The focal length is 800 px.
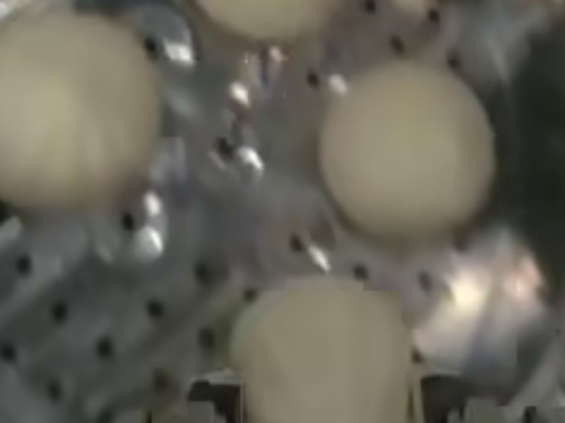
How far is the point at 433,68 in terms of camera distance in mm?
333

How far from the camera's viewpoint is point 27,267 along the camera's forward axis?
30.9 cm

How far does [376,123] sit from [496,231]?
0.246ft

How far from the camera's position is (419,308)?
352 mm

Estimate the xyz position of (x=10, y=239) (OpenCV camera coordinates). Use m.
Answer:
(-0.104, 0.011, 0.308)

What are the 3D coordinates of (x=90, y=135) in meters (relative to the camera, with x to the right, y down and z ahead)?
(-0.068, -0.027, 0.283)

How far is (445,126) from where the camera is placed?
31.7 cm

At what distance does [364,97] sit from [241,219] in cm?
7.2

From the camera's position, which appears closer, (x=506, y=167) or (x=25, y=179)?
(x=25, y=179)

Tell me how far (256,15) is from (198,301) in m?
0.12

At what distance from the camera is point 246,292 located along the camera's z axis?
334 millimetres

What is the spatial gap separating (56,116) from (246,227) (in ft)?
0.31

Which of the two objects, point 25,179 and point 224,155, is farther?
point 224,155

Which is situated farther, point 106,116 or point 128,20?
point 128,20

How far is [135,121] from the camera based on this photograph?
295 mm

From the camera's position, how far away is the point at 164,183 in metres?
0.33

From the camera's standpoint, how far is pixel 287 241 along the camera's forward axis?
0.34m

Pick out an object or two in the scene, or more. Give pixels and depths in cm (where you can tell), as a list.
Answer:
- perforated tray [58, 294]: 31.1 cm
- steamed baozi [328, 368]
